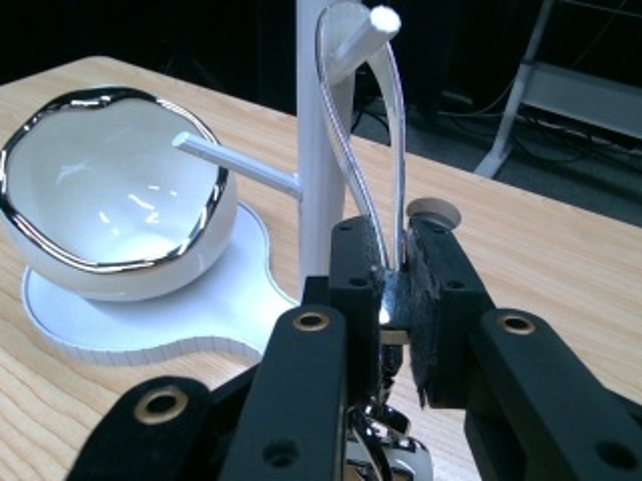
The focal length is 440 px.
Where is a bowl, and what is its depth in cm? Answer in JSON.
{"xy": [113, 189], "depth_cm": 30.3}
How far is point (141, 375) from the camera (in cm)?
26.4
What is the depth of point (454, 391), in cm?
8.1
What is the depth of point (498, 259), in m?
0.359
